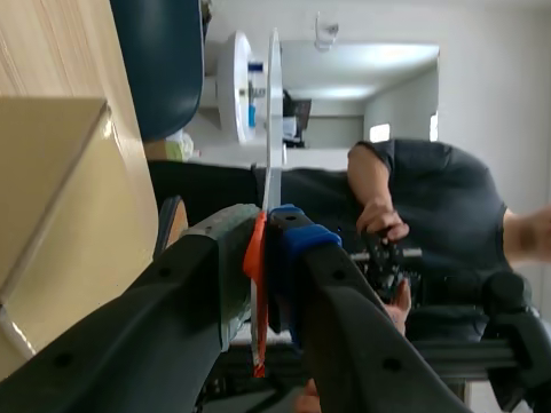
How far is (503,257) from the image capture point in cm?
104.1

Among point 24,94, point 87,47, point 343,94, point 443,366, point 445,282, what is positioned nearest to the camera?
point 24,94

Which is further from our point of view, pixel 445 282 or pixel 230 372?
pixel 445 282

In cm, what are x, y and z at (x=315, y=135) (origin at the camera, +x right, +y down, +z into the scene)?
(27.9, -48.8, 308.4)

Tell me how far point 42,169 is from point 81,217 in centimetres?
2.0

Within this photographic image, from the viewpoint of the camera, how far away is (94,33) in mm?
415

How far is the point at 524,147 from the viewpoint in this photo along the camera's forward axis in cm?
247.8

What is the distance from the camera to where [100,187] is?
0.169 metres

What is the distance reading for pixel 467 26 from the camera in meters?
2.417

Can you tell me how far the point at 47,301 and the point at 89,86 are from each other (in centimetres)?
31.9

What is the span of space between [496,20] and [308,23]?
1048 mm

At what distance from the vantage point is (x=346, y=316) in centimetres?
7.3

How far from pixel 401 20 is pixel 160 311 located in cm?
267.9

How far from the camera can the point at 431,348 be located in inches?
33.19

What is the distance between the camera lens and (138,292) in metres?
0.080

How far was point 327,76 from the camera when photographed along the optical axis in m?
2.884

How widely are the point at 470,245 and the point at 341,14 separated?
1836 millimetres

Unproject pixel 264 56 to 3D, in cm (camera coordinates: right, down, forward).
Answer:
(-6.0, -83.4, 250.9)

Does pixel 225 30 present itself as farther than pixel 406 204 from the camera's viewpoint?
Yes

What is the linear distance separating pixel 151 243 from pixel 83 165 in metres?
0.456

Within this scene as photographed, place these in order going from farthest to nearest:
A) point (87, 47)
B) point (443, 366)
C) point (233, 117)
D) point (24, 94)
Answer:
point (233, 117) > point (443, 366) > point (87, 47) > point (24, 94)

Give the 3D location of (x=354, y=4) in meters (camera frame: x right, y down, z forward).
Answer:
(0.436, -1.115, 2.439)

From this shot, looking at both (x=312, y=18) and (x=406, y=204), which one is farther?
(x=312, y=18)
